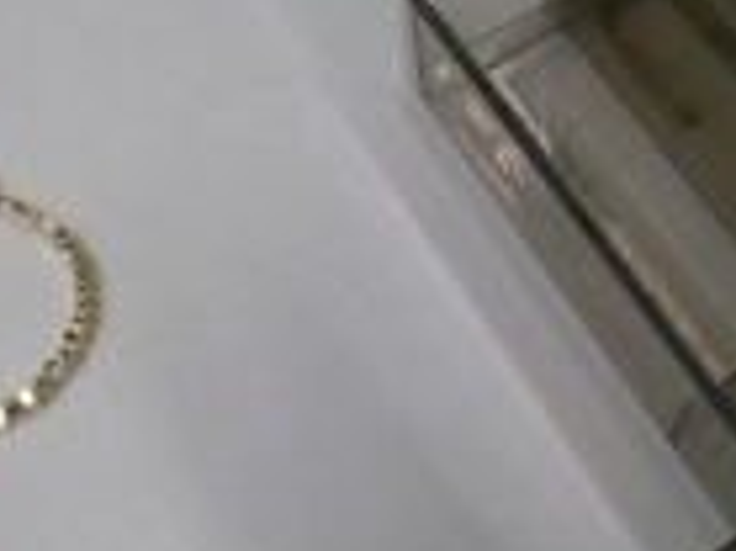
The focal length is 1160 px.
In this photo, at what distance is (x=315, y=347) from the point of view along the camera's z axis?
0.616 feet

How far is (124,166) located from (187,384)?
44mm

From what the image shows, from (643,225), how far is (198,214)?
0.247 ft

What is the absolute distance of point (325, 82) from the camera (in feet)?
0.688

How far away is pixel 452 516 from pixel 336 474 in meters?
0.019

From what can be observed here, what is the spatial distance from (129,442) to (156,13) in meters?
0.084

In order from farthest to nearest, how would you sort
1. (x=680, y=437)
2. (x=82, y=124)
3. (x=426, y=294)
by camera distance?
(x=82, y=124) → (x=426, y=294) → (x=680, y=437)

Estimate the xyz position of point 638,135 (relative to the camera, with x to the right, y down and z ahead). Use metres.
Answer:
(0.046, -0.024, 0.197)

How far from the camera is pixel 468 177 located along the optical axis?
0.198 metres

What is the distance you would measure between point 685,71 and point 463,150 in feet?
0.134

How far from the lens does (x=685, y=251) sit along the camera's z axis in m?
0.187

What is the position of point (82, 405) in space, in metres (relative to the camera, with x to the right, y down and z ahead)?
(-0.047, 0.021, 0.188)

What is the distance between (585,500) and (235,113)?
92mm

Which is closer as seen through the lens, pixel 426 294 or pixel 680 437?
pixel 680 437

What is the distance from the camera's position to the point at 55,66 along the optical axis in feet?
0.717

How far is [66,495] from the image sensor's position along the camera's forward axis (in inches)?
7.17

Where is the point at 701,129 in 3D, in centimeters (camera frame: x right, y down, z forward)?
(5.7, -2.4, 19.6)

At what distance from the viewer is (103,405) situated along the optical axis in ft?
0.617

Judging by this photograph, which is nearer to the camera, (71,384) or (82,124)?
(71,384)

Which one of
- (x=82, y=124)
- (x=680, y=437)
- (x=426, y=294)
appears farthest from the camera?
(x=82, y=124)

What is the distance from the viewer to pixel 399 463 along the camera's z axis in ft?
0.583

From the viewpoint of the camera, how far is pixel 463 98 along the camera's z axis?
0.665 ft
